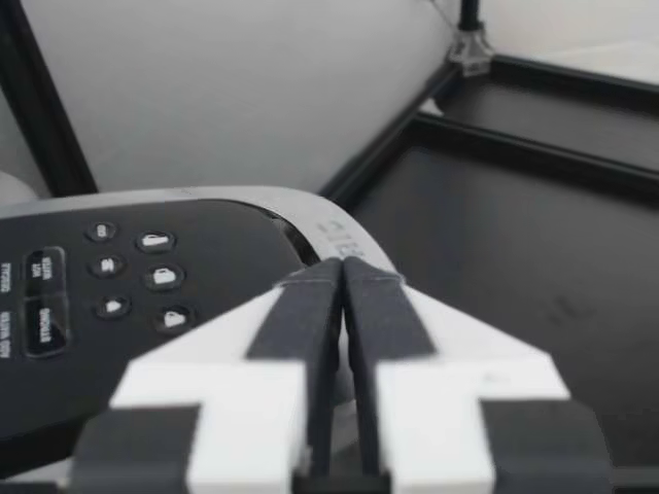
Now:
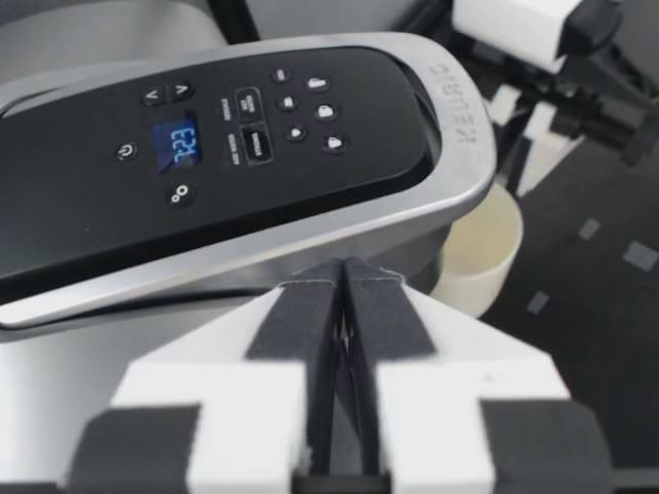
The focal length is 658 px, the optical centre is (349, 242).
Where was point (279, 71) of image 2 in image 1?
[100, 227]
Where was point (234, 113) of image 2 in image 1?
[17, 282]
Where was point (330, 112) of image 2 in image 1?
[171, 277]
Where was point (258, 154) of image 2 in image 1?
[45, 341]
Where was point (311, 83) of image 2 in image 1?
[146, 241]
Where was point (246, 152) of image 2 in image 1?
[25, 339]
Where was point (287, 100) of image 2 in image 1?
[107, 262]
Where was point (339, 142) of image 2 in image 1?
[181, 318]
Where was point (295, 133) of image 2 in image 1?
[112, 307]
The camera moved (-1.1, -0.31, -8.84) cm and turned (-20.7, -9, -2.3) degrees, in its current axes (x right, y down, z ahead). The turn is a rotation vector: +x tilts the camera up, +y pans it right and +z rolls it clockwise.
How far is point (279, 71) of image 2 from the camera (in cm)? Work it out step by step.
In image 1: (100, 227)
Lens distortion: small
With the camera's turn undone = (100, 227) rotated by (20.7, 9, 2.3) degrees = (205, -26)
Parallax in y = -26 - 71 = -97 px
Pixels from centre = -26 - 242 = -268 px
Depth = (focal length * move down - pixels from centre * move ahead) / parallax = (658 * (-0.31) - (-268) * (-8.84)) / (-97) = (-203.98 - 2369.12) / (-97) = -2573.1 / (-97) = 26.5 cm
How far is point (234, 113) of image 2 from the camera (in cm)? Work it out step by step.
In image 1: (17, 282)
Lens distortion: small
With the camera's turn undone = (17, 282) rotated by (20.7, 9, 2.3) degrees = (130, 32)
Parallax in x = 130 - 234 = -104 px
Pixels from centre = 130 - 349 = -219 px
Depth = (focal length * move right - pixels from centre * move ahead) / parallax = (658 * (-1.1) - (-219) * (-8.84)) / (-104) = (-723.8 - 1935.96) / (-104) = -2659.76 / (-104) = 25.6 cm
